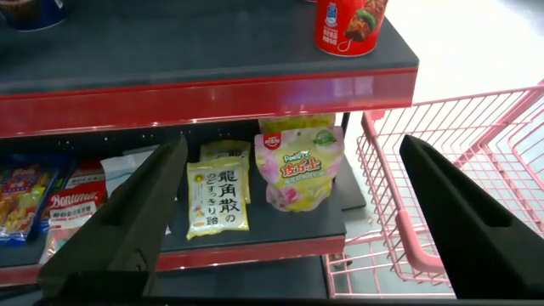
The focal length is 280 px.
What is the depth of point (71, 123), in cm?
26.6
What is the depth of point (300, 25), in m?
0.330
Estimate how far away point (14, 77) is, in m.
0.265
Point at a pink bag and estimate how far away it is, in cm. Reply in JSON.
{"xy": [299, 170], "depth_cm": 55.9}
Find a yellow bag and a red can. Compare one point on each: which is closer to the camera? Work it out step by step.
Yellow bag: at (219, 200), depth ≈ 65.0 cm
Red can: at (348, 25), depth ≈ 26.7 cm
Depths: 26.7 < 65.0
Closer: red can
